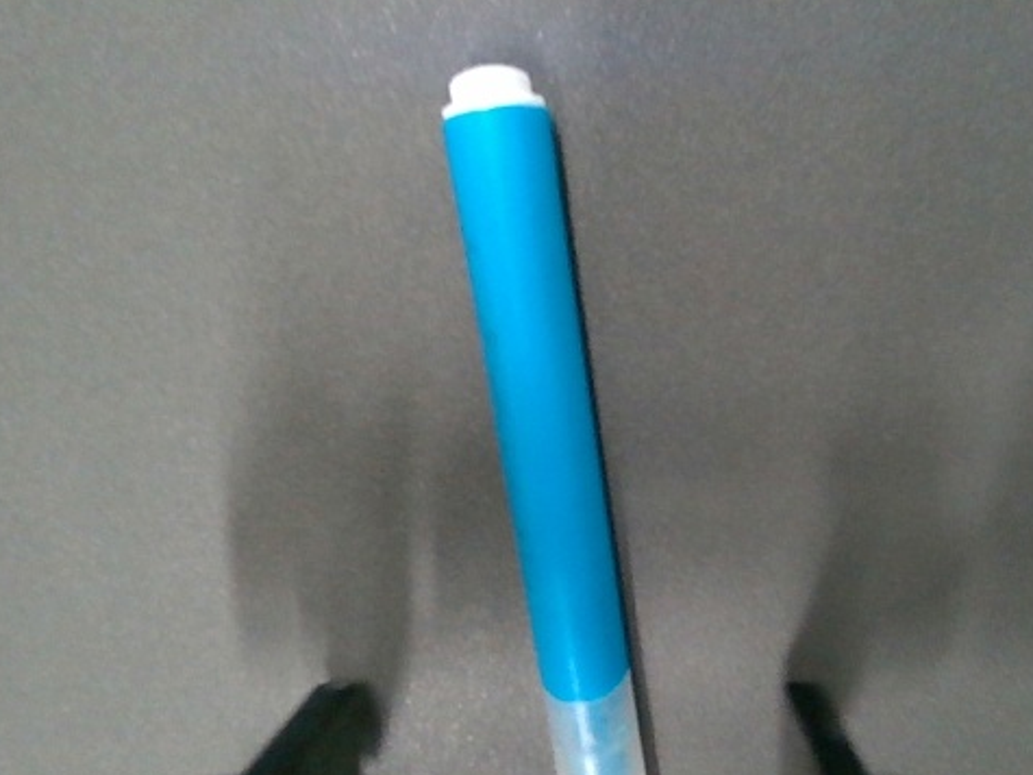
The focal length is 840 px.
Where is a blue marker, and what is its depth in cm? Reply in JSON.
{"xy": [499, 129], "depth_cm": 11.3}
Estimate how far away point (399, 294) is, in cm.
13.4
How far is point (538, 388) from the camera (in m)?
0.12
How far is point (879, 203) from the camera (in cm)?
13.2
